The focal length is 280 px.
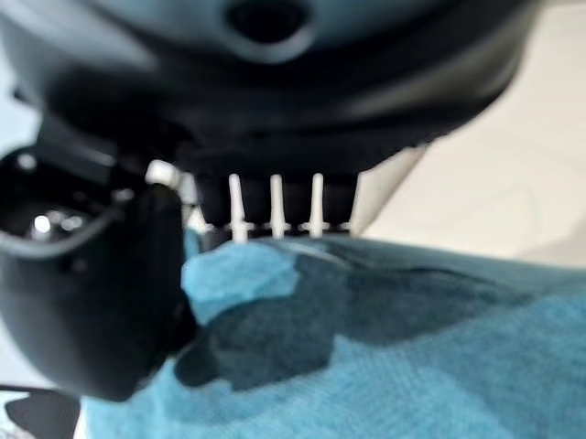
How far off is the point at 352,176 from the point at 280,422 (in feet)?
0.272

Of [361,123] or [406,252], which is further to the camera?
[406,252]

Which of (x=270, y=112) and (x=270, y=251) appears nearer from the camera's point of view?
(x=270, y=112)

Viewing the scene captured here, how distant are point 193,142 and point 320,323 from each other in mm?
55

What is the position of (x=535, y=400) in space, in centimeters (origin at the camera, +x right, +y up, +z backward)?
(4.7, -3.3, -5.3)

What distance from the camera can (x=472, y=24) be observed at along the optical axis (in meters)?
0.044

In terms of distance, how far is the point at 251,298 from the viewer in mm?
80

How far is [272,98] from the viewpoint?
0.051m

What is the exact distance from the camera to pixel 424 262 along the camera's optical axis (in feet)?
0.254

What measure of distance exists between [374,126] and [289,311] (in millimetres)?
51

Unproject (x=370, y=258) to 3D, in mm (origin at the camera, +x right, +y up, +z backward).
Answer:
(23, -9, -81)

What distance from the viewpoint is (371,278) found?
75 millimetres

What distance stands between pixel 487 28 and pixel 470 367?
0.211 ft

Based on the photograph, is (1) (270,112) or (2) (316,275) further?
(2) (316,275)

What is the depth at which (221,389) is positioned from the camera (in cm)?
6.6

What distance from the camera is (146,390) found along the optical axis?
7.2 centimetres

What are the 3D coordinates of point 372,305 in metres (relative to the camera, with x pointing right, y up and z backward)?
(0.021, -0.020, -0.071)

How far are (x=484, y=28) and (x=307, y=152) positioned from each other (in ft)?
0.135

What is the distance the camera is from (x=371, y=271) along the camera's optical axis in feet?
0.251

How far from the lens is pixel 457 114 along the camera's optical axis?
6.3 centimetres

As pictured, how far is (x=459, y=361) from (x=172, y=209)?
0.238 ft
